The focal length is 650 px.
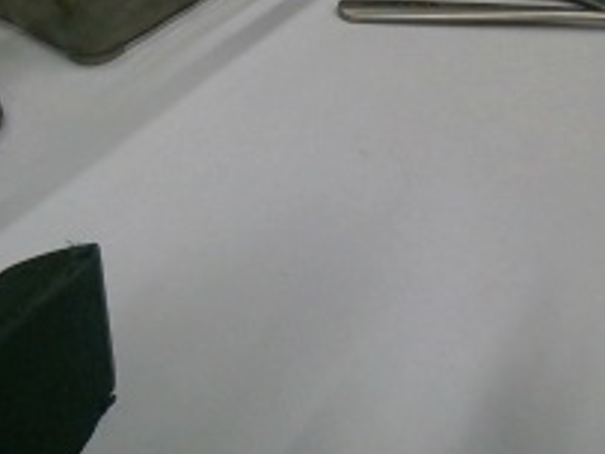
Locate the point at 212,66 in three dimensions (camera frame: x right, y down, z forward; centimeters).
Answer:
(-3.1, -5.5, 22.6)

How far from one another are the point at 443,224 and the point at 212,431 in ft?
0.283

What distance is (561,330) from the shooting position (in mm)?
162

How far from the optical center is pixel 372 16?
0.806ft

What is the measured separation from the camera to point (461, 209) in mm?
188

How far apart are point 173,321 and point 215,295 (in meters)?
0.012

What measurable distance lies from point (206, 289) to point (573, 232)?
10.7 cm

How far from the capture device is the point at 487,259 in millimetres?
176

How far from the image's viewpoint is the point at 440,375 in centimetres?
15.3

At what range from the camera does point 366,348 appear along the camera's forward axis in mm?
157

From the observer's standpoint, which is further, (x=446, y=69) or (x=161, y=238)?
(x=446, y=69)

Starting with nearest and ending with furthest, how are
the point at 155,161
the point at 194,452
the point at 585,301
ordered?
1. the point at 194,452
2. the point at 585,301
3. the point at 155,161

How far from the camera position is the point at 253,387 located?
150mm

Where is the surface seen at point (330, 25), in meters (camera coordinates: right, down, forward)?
(0.011, -0.077, 0.246)

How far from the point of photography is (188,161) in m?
0.196

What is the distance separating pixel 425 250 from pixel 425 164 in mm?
34

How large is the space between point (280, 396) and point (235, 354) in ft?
0.050

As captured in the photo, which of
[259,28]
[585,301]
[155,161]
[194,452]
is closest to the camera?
[194,452]

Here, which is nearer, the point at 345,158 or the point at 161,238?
the point at 161,238

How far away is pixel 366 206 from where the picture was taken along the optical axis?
0.614 feet

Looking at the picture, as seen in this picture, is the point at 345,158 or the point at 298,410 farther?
the point at 345,158

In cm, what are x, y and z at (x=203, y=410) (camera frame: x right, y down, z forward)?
(-2.2, 4.1, 14.7)

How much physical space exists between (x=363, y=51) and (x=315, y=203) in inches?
3.04
